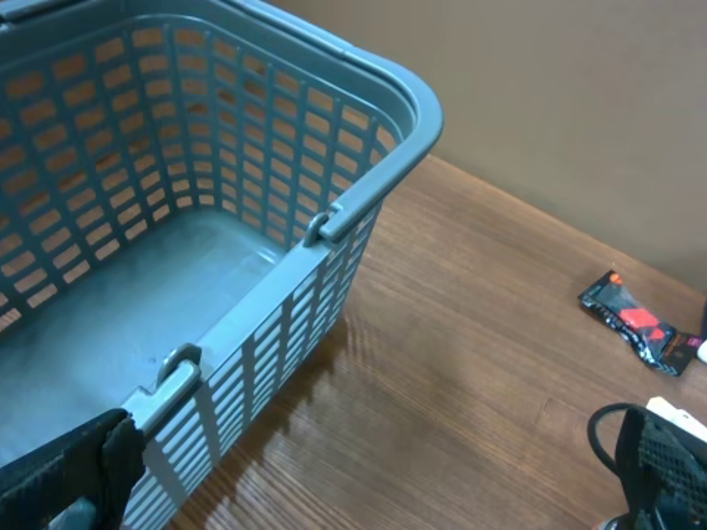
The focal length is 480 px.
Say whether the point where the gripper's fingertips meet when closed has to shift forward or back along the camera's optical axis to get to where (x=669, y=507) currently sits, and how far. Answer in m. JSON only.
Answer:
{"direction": "back", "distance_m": 0.017}

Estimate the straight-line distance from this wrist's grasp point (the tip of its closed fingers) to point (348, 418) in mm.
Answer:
396

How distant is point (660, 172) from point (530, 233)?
17.7 cm

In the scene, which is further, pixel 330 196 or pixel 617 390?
pixel 617 390

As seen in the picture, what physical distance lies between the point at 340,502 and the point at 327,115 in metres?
0.34

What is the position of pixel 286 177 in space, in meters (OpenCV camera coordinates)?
(-0.066, -0.086, 0.476)

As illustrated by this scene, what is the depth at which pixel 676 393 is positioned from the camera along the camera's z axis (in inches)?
20.90

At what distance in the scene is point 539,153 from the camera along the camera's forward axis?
661 mm

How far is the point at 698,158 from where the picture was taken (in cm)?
54.9

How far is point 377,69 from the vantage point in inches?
13.86

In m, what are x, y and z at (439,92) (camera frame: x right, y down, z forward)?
(0.125, -0.252, 0.687)

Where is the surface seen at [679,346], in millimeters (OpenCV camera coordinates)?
(399, 100, 559)

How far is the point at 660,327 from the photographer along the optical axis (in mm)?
569

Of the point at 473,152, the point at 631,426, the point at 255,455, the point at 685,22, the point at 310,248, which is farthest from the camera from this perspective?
the point at 473,152

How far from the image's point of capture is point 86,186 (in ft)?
1.46

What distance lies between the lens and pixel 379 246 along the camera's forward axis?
2.026ft

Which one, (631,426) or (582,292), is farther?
(582,292)

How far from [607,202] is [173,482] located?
625mm

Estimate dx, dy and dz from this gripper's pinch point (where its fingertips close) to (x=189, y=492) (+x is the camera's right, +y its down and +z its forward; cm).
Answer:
(-12.9, 13.9, 27.2)

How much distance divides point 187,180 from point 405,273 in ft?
0.90

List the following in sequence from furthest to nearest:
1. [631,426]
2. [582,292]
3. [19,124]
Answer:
[582,292] > [19,124] > [631,426]

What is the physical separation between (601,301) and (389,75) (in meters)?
0.41

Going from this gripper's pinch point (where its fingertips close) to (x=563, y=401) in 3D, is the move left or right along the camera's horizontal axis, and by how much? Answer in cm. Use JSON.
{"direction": "right", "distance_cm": 22.6}

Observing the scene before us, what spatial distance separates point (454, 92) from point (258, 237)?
0.35m

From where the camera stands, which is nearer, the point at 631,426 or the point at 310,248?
the point at 631,426

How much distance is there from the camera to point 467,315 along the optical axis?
0.56 metres

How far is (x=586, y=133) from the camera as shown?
0.61m
